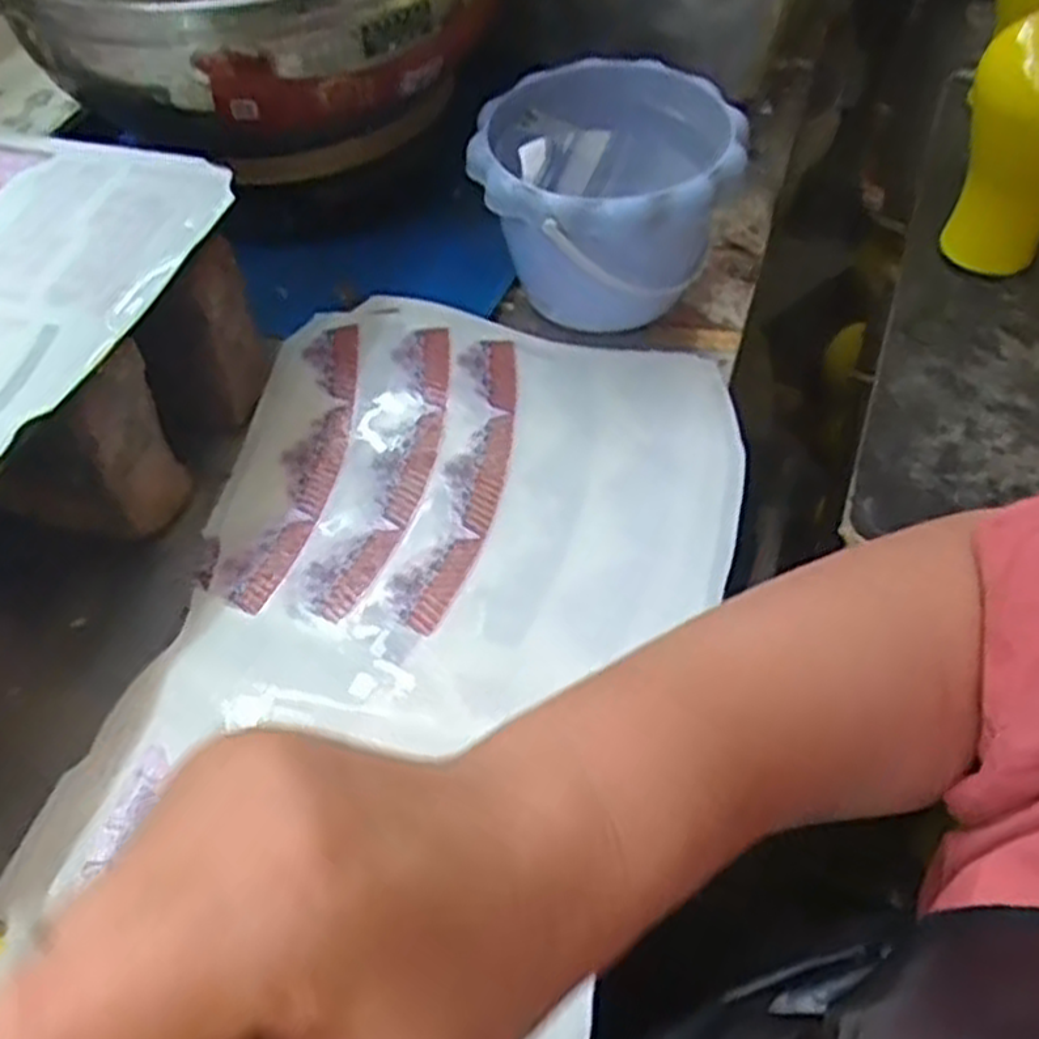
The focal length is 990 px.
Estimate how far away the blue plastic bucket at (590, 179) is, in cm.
61.1
